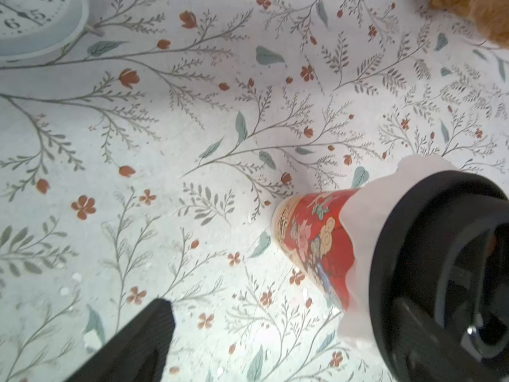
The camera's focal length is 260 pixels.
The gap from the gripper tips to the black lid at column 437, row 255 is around 2.2in.
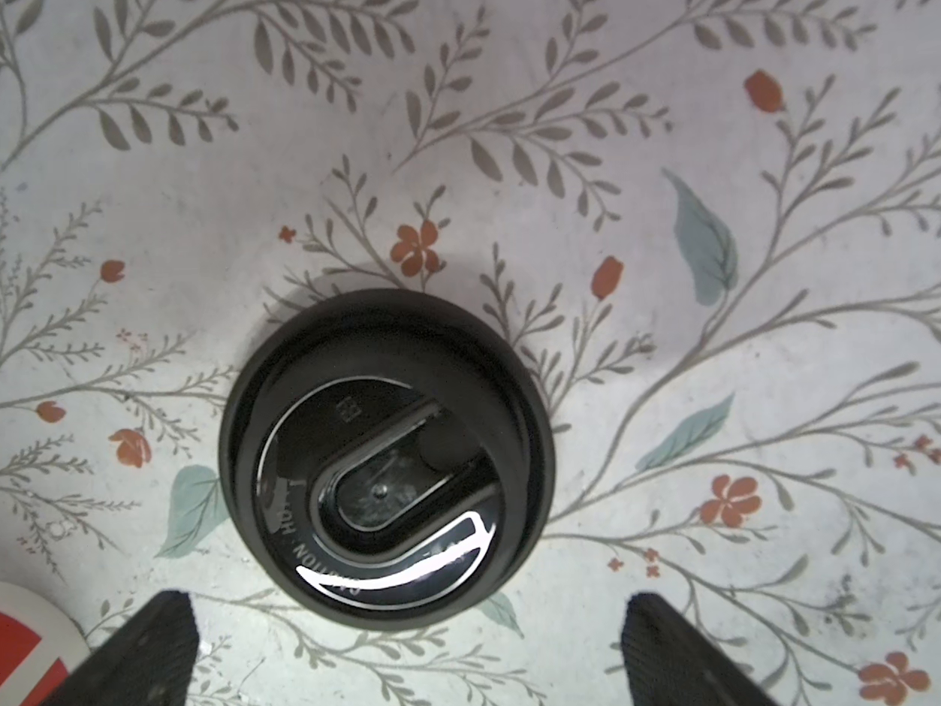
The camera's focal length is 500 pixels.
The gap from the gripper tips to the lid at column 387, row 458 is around 1.5in.
